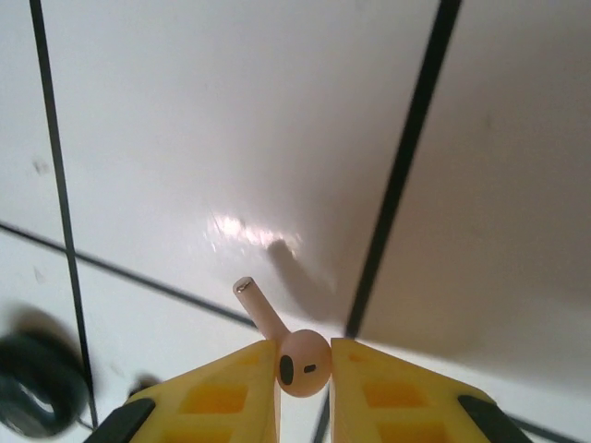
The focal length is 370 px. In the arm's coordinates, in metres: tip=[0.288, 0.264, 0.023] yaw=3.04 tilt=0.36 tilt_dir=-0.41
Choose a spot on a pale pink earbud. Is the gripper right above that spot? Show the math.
Pale pink earbud: pixel (305, 362)
Where the gripper would land: (303, 359)
Error right in the picture: about 0.002 m
Error up in the picture: about 0.003 m
Picture right, in the arm's axes = (cos(yaw), sin(yaw)) = (cos(3.04), sin(3.04)) = (-0.995, 0.101)
Picture up, in the arm's axes = (-sin(yaw), cos(yaw)) = (-0.101, -0.995)
Move = error right * picture right + error up * picture up = 0.002 * (-0.995, 0.101) + 0.003 * (-0.101, -0.995) = (-0.002, -0.003) m
Goal = tip + move = (0.288, 0.264) + (-0.002, -0.003) = (0.286, 0.261) m
Length of the move = sqrt((-0.002)^2 + (-0.003)^2) = 0.004 m
Lined up (within 0.02 m)? 0.004 < 0.02, so yes
